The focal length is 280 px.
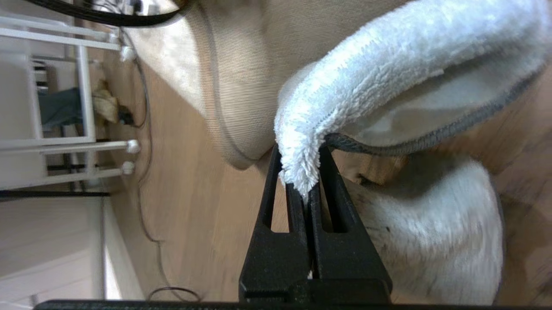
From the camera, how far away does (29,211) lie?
1563 mm

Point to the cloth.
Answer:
(387,65)

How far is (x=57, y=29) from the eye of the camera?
1.031 m

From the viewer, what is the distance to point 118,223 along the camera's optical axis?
144.5 centimetres

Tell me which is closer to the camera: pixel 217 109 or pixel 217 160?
pixel 217 109

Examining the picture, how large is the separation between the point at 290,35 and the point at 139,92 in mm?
901

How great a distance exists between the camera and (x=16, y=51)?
1.001 m

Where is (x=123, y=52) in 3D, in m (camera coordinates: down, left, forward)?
(-0.372, 0.547, 0.981)

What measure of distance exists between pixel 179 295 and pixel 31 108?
0.788m

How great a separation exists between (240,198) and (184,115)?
0.302 metres

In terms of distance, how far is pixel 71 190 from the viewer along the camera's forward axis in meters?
1.520

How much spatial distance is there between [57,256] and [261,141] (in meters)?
1.952

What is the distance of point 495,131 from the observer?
238 mm

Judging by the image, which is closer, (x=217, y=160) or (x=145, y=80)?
(x=217, y=160)

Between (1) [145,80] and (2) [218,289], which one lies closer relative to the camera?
(2) [218,289]

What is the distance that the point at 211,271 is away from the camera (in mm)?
679

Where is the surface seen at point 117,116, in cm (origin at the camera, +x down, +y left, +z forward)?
(-17.8, 70.8, 121.8)

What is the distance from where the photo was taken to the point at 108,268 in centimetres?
179.4
